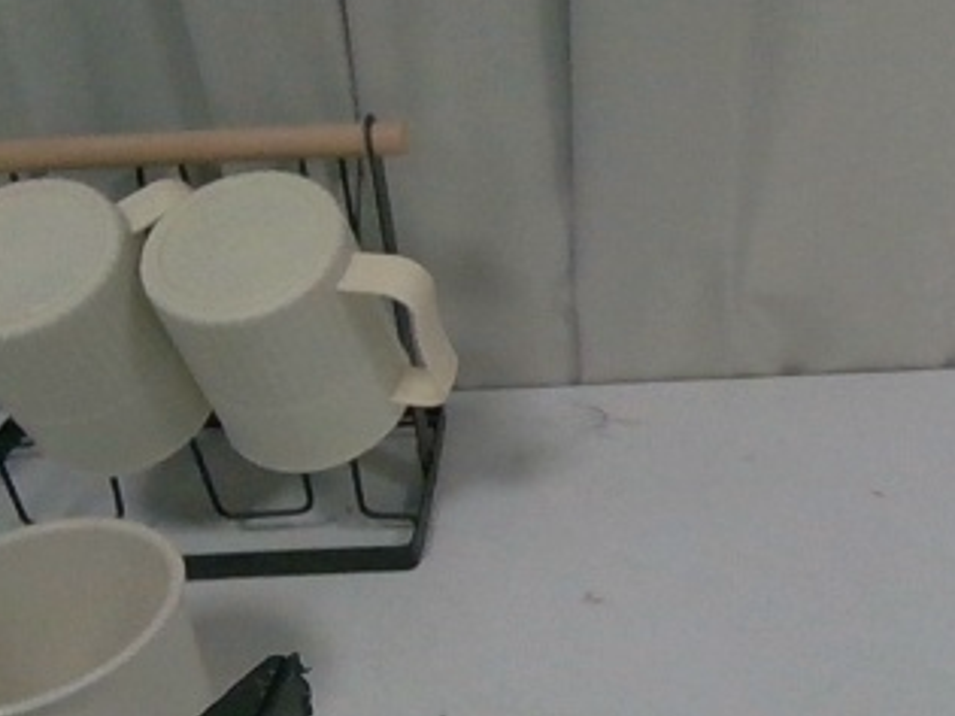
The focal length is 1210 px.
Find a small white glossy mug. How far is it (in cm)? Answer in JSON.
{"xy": [28, 277], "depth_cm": 42.2}
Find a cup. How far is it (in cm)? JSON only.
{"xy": [34, 662], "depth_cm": 41.8}
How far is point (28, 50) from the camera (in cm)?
49.9
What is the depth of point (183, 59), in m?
0.522
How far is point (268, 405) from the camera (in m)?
0.453
